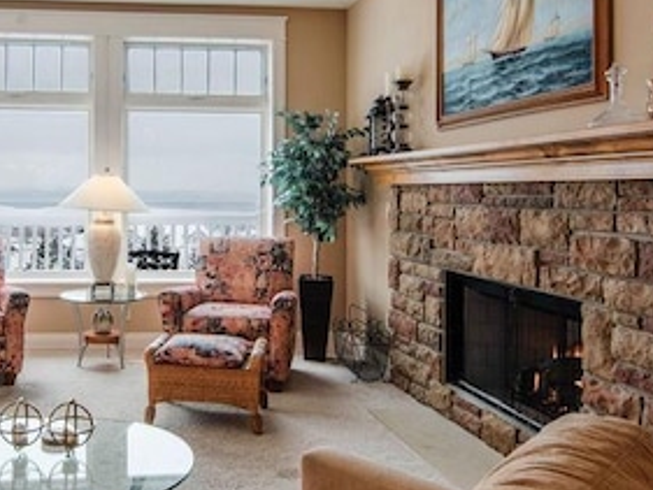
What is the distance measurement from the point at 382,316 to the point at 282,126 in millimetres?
1629

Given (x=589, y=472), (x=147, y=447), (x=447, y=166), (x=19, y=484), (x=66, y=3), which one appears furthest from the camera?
(x=66, y=3)

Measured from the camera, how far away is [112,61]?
16.5 feet

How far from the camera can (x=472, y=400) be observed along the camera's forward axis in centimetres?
383

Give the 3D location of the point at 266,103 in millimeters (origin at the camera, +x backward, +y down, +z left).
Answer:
(-5461, -1134, 499)

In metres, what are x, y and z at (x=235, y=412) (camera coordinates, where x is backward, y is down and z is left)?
(-3.91, 0.93, 0.53)

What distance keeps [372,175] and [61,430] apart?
10.3 ft

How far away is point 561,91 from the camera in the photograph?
313 centimetres

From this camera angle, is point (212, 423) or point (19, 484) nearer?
point (19, 484)

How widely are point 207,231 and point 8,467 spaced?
11.7ft

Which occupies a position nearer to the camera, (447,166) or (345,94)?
(447,166)

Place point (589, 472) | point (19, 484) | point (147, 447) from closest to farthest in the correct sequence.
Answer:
point (589, 472) → point (19, 484) → point (147, 447)

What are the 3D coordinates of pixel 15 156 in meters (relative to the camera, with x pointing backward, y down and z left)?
(-4.97, -0.69, 2.42)

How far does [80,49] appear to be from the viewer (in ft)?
16.5

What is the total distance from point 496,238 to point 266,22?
108 inches

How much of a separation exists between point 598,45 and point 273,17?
2977mm

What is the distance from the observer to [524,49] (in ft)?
11.0

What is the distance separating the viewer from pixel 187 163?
538 cm

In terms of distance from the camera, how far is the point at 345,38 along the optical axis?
18.2ft

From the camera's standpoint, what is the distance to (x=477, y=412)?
3.77m

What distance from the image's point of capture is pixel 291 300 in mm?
4211

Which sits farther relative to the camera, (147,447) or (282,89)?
(282,89)

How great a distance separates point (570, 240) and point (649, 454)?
6.33 ft
